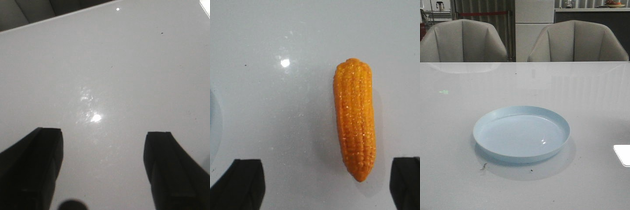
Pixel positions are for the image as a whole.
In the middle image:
* **width of the corn seen at [355, 124]:** 41 millimetres
* **length (the corn seen at [355, 124]):** 140 millimetres
